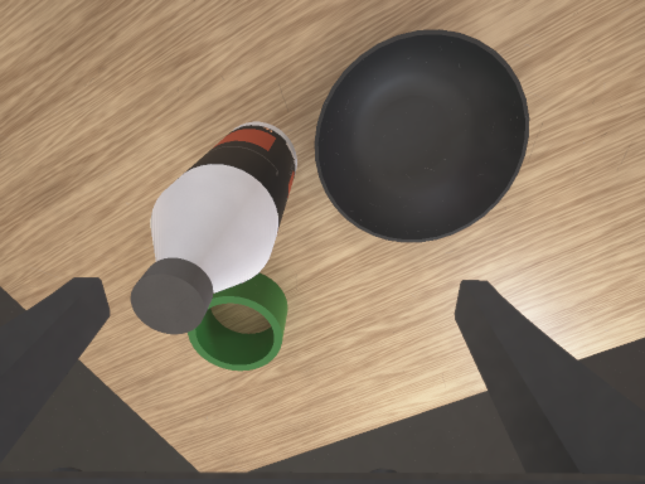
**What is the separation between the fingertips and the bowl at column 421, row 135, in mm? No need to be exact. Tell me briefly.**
The fingertips are 270 millimetres from the bowl.

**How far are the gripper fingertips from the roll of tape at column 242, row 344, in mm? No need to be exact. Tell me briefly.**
Roughly 345 millimetres.

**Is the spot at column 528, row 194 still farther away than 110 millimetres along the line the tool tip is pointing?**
yes

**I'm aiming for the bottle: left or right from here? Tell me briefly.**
For the bottle, it's left.

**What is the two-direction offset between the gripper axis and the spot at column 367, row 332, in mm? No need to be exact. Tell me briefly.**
That's 60 millimetres to the right and 225 millimetres down.

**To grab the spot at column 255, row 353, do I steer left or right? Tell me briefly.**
left

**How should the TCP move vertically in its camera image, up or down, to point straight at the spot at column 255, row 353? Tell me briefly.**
Down in the wrist-cam view.

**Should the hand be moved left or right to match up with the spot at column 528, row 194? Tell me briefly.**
Right, no doubt.

